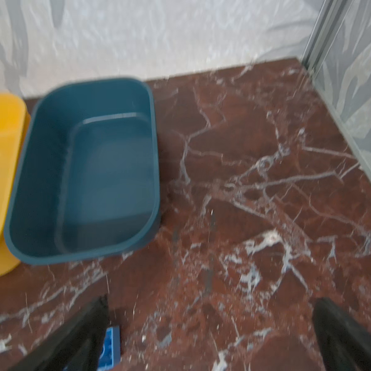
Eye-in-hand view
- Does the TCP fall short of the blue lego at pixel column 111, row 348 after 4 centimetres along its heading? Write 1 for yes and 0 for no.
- 1
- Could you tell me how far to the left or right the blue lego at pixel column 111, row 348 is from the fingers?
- left by 9.9 centimetres
